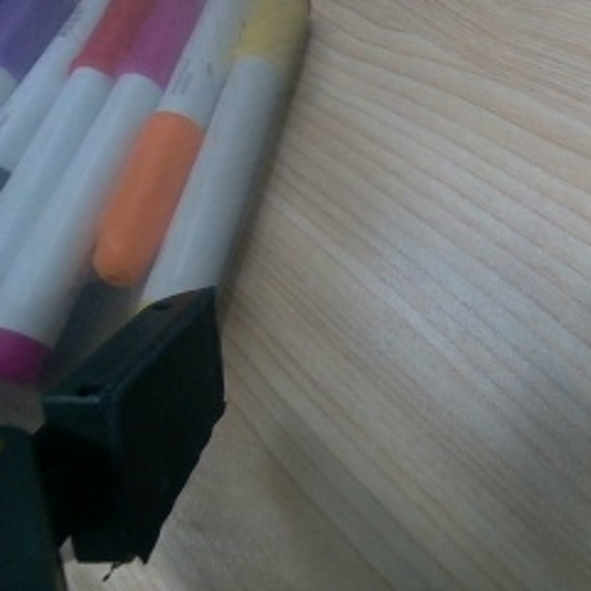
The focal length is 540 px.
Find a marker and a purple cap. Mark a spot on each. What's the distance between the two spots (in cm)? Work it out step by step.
Marker: pixel (252, 104), depth ≈ 14.8 cm
Purple cap: pixel (28, 38), depth ≈ 16.6 cm
Gap in the image plane ≈ 7.9 cm
Depth gap = 16.6 - 14.8 = 1.8 cm
Distance = √(gap in the image plane² + depth gap²) = √(7.9² + 1.8²) = 8.1 cm
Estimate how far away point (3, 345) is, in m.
0.114
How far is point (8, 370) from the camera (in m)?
0.113
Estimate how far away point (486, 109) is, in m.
0.160
